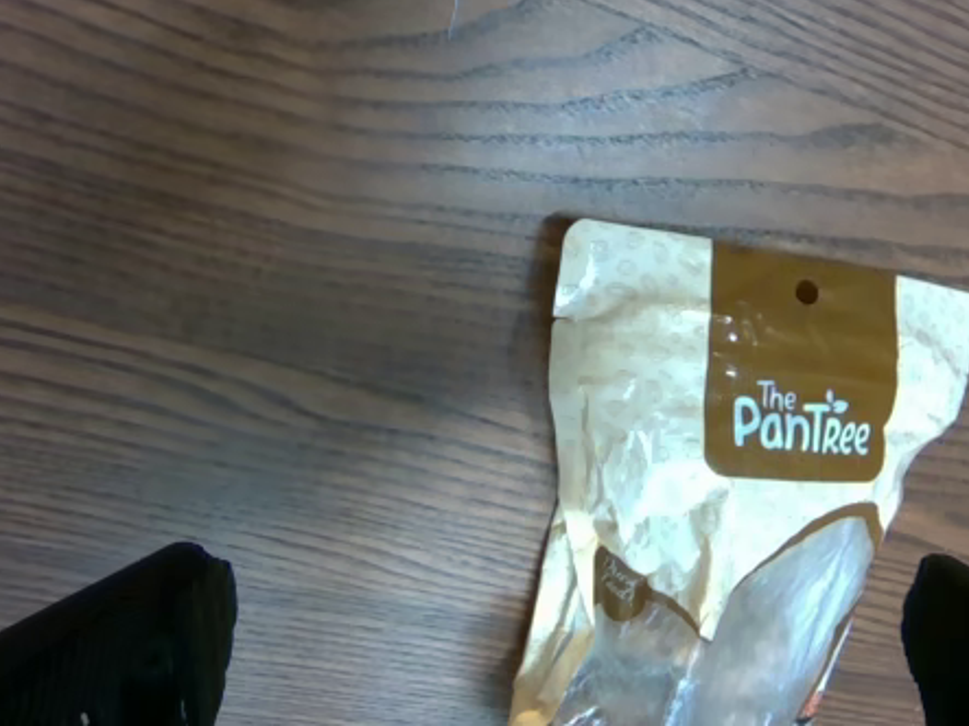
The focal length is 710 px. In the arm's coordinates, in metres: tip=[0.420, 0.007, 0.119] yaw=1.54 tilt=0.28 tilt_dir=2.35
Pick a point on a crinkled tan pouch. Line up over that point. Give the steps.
Crinkled tan pouch: at (762, 368)
Where the gripper would land: (476, 342)
Offset right in the image ≈ 0.077 m
Offset up in the image ≈ -0.002 m
Image right, in the arm's axes = (cos(yaw), sin(yaw)) = (cos(1.54), sin(1.54)) = (0.031, 1.000)
Image up, in the arm's axes = (-sin(yaw), cos(yaw)) = (-1.000, 0.031)
Move = offset right × image right + offset up × image up = 0.077 × (0.031, 1.000) + (-0.002) × (-1.000, 0.031) = (0.004, 0.077) m
Target = tip + move = (0.420, 0.007) + (0.004, 0.077) = (0.424, 0.084) m
Length of the move = √(0.004² + 0.077²) = 0.077 m
Lined up already (within 0.02 m)? 0.077 ≥ 0.02, so no
